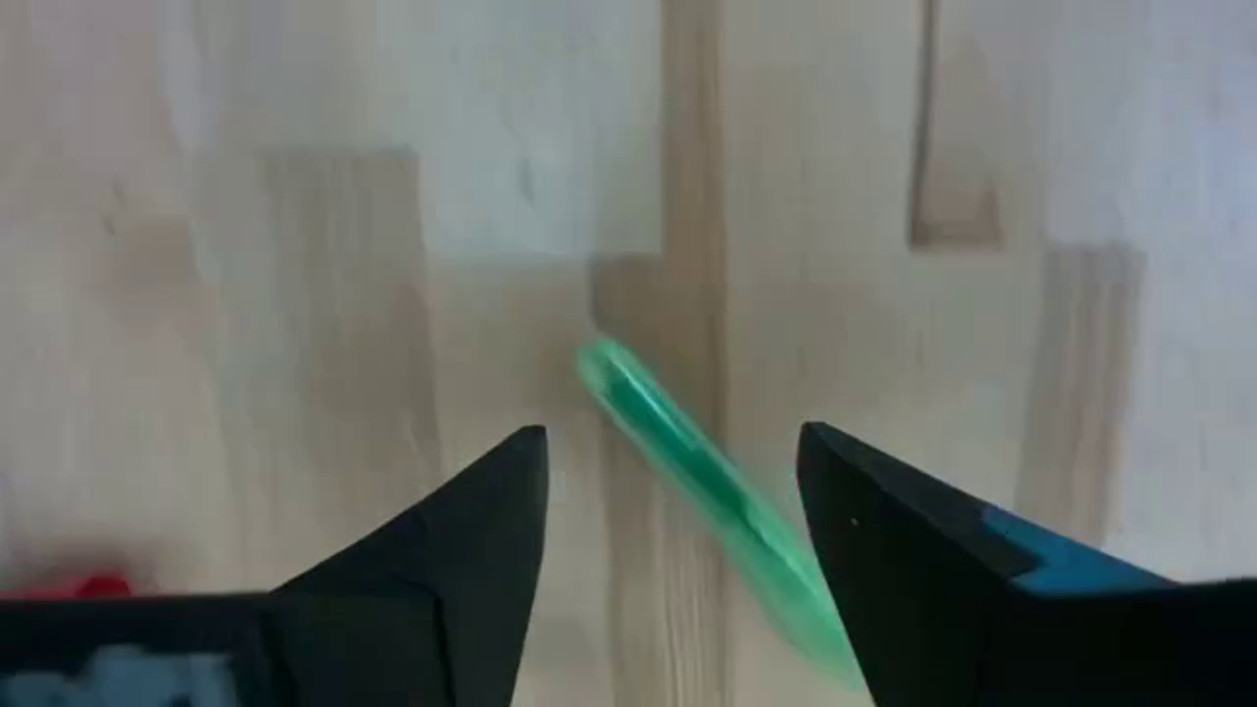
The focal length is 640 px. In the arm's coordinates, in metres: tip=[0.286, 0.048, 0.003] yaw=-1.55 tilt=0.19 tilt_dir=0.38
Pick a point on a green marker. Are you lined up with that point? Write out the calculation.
Green marker: pixel (770, 552)
Going straight down, the gripper lands at: (684, 432)
Error right in the image ≈ 0.018 m
Error up in the image ≈ -0.023 m
Image right, in the arm's axes = (cos(yaw), sin(yaw)) = (cos(-1.55), sin(-1.55)) = (0.021, -1.000)
Image up, in the arm's axes = (-sin(yaw), cos(yaw)) = (1.000, 0.021)
Move = error right × image right + error up × image up = 0.018 × (0.021, -1.000) + (-0.023) × (1.000, 0.021) = (-0.023, -0.018) m
New position = tip + move = (0.286, 0.048) + (-0.023, -0.018) = (0.263, 0.030) m
Length of the move = √((-0.023)² + (-0.018)²) = 0.029 m
Lined up (within 0.02 m)? 0.029 ≥ 0.02, so no
